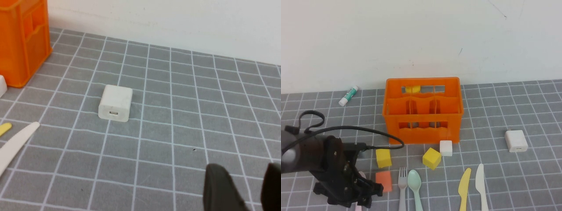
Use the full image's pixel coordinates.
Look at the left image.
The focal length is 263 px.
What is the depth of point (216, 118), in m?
0.436
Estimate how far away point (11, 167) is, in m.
0.324
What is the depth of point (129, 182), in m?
0.329
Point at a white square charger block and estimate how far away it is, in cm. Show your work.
Position in the image: (115, 103)
Opposite edges: (112, 120), (117, 85)
Apparent size = √((117 - 112)² + (120 - 85)²) = 35 px
Physical size ≈ 5.6 cm
Distance = focal length × physical size / apparent size = 263 × 5.6 / 35 = 42.1 cm
